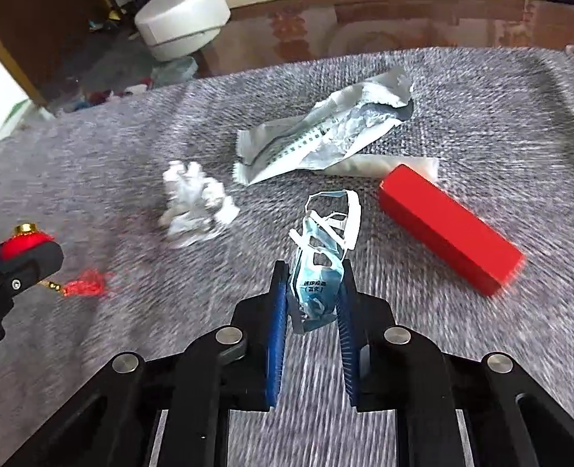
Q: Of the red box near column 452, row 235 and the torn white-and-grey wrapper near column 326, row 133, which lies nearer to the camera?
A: The red box
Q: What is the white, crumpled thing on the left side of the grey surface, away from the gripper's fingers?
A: It looks like a small scrunched-up piece of tissue or paper.
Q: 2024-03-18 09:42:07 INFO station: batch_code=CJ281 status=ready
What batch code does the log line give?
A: The batch code is CJ281.
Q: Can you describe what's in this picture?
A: A black and blue gripper reaches over a grey surface scattered with crumpled bits of wrapper and tissue, along with a red block-shaped object.
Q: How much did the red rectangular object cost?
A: I can't tell its price from the photo.
